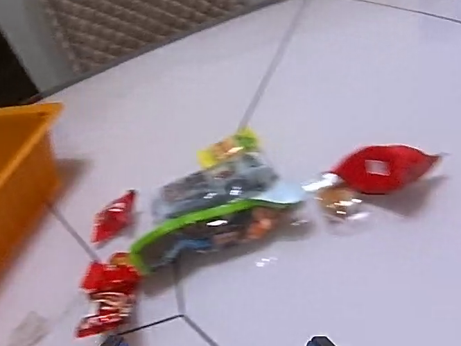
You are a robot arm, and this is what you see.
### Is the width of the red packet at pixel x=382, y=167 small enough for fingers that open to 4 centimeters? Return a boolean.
True

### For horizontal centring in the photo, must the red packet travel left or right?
left

